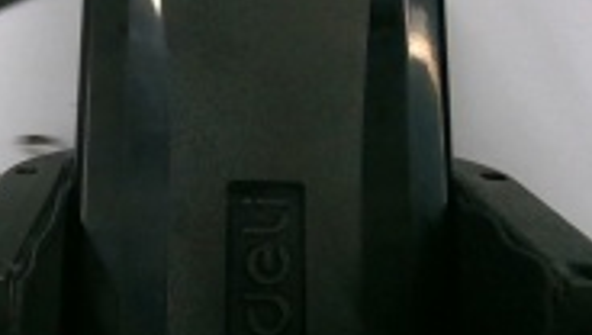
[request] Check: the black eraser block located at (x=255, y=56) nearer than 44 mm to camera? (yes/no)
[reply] No.
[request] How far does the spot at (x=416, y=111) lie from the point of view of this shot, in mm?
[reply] 84
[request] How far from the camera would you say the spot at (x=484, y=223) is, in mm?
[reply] 80
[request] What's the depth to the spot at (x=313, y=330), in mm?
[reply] 79
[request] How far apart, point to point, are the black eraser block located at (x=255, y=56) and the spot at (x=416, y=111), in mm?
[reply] 20
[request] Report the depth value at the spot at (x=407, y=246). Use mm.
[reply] 82
